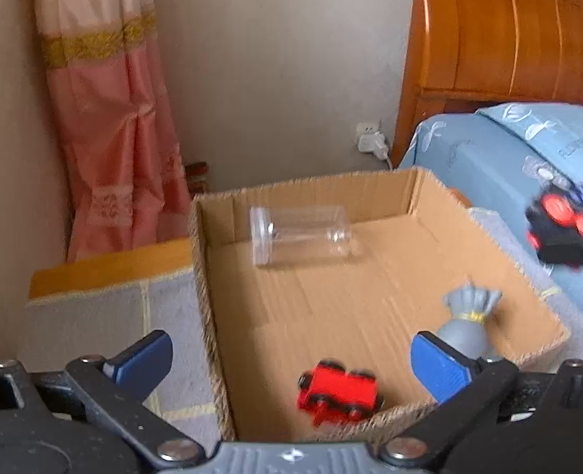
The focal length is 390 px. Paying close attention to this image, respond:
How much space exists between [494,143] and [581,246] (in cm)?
88.1

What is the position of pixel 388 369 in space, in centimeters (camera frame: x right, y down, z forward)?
(7.4, 10.1, 27.9)

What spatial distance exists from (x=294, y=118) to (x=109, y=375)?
1.098 metres

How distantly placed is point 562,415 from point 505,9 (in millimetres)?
1258

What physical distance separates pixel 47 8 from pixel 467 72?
103.3 cm

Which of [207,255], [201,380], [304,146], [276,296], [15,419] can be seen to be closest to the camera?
[15,419]

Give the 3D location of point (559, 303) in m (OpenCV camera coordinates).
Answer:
(0.294, 0.072, 0.349)

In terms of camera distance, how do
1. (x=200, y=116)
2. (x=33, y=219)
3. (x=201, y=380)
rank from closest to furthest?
(x=201, y=380), (x=33, y=219), (x=200, y=116)

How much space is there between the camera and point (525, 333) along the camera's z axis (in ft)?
0.890

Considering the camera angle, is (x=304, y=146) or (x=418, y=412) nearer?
(x=418, y=412)

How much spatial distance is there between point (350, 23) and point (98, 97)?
2.375 feet

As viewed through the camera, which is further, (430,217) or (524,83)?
(524,83)

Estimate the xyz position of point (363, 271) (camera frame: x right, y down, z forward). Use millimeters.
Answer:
(68, 32, 366)

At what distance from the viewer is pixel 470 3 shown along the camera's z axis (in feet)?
2.832

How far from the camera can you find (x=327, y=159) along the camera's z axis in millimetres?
1243

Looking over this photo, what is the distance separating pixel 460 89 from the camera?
98.1 cm

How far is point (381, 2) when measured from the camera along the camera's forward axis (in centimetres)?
95.2

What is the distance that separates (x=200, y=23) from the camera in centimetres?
86.1

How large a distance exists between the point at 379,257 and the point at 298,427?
19.6 centimetres

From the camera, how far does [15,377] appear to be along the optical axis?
0.243 ft

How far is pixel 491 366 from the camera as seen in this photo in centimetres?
8.9

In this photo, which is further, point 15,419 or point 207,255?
point 207,255

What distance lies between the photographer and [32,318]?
1.020ft
